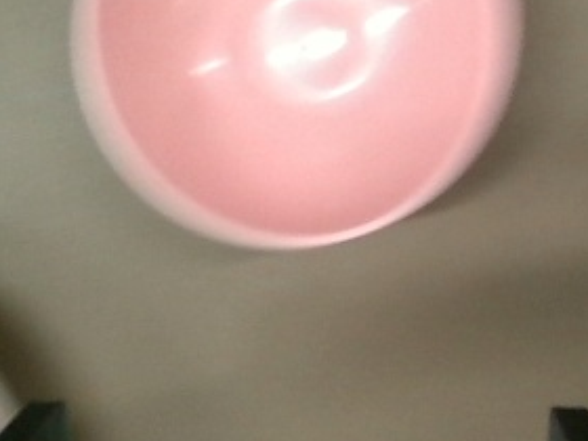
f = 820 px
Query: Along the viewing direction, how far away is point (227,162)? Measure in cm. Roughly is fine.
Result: 29 centimetres
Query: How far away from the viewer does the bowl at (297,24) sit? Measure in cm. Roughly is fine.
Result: 29 centimetres
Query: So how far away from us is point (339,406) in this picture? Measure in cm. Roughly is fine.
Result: 32 centimetres
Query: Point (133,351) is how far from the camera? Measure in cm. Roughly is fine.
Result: 33 centimetres
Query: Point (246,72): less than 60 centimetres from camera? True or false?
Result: True
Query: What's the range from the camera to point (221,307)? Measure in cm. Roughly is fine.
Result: 32 centimetres
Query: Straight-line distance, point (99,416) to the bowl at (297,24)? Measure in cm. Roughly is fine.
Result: 17 centimetres
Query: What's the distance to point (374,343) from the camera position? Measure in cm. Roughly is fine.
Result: 32 centimetres
